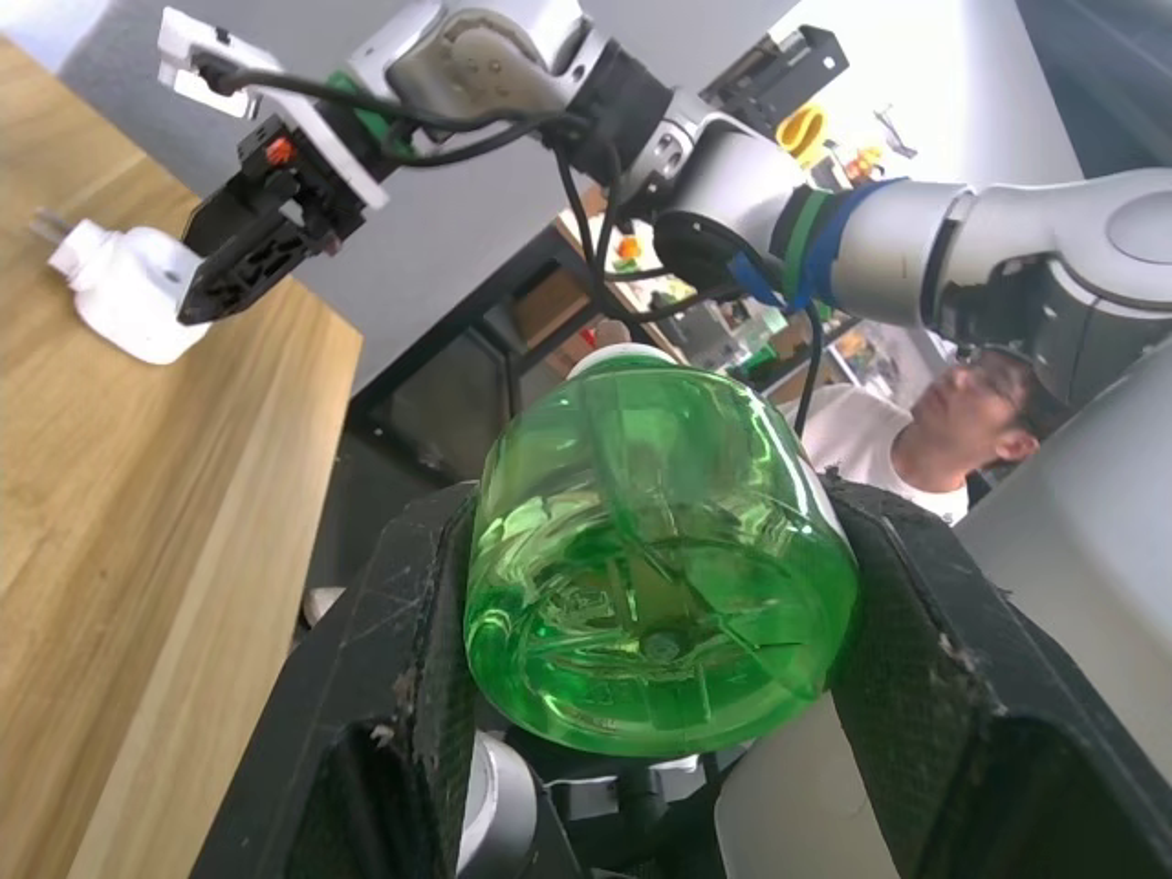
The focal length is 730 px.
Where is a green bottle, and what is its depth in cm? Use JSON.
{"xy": [651, 559], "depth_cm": 7.1}
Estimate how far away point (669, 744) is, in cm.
8.1
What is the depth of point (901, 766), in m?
0.069
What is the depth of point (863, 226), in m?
0.314
